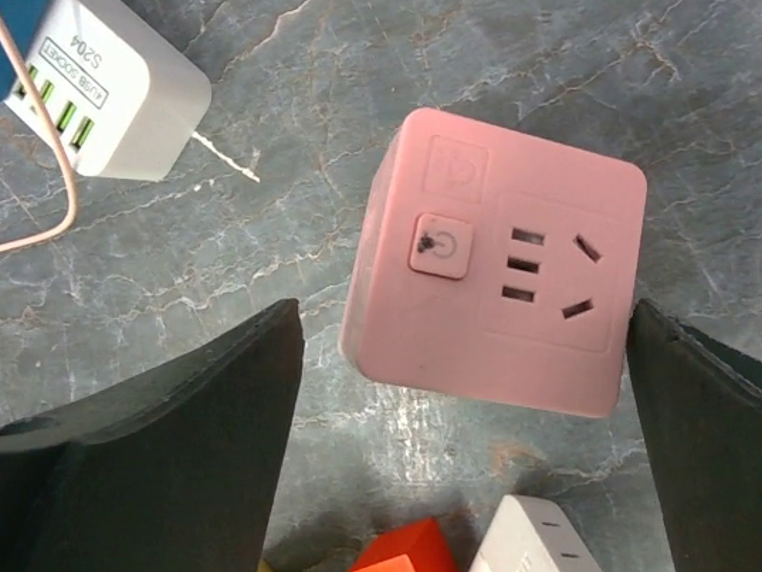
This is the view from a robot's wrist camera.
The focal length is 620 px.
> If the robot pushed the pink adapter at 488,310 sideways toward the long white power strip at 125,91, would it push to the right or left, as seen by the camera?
left
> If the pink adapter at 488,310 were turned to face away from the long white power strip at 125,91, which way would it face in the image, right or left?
right
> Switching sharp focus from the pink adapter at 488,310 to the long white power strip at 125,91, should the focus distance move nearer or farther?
farther
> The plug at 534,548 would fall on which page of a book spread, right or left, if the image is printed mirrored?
left
